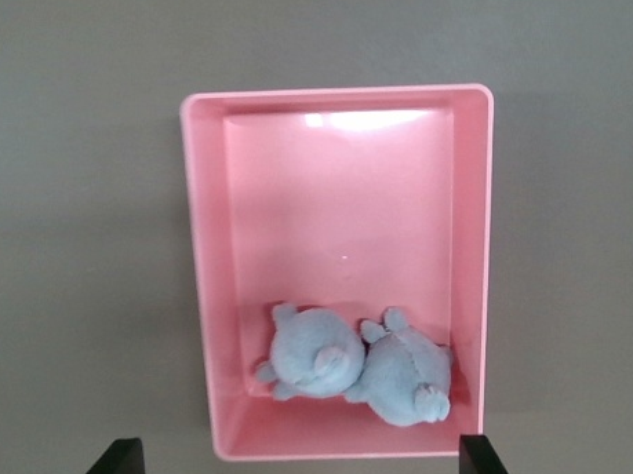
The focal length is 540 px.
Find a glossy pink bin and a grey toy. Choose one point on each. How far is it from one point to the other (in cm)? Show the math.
Glossy pink bin: pixel (341, 200), depth ≈ 52.6 cm
Grey toy: pixel (403, 383), depth ≈ 49.3 cm
Difference in the image plane ≈ 18.2 cm
Depth difference = 52.6 − 49.3 = 3.3 cm
Straight-line distance = √(difference in the image plane² + depth difference²) = √(18.2² + 3.3²) = 18.5 cm
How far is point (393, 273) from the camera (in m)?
0.543
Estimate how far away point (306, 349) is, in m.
0.495
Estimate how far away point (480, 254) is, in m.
0.450
